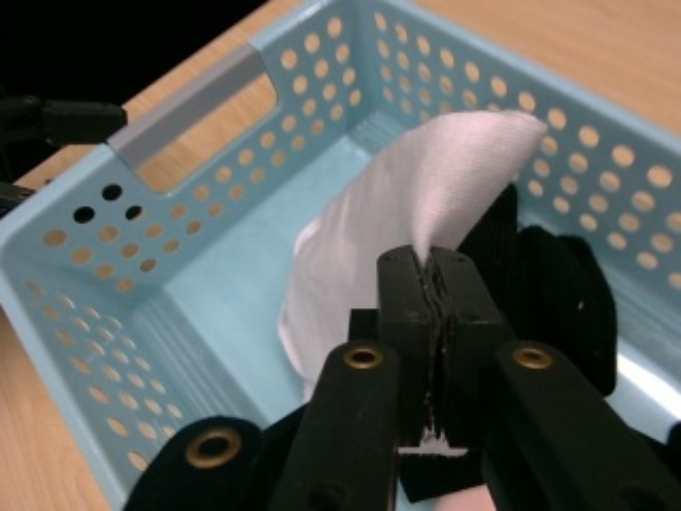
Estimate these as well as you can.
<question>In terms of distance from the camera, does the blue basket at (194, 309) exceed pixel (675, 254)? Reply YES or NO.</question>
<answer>YES</answer>
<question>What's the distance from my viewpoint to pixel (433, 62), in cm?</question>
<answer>22.1 cm</answer>
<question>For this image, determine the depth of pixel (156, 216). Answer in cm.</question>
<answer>23.5 cm</answer>
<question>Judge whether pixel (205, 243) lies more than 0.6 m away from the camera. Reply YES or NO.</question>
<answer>NO</answer>
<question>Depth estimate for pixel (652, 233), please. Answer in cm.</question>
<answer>18.0 cm</answer>
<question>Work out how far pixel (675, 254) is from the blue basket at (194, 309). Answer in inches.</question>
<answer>9.1 in</answer>
